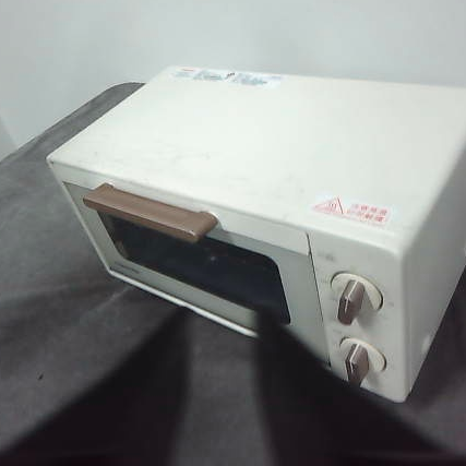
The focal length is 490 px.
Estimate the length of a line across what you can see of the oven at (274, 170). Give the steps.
Physical span ≈ 27.1 cm
Edges: (210, 318), (315, 78)
Span in the image = √((315 − 210)² + (318 − 78)²) = 262 px
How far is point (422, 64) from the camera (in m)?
0.71
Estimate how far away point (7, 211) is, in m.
0.81
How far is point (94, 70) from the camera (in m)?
1.10
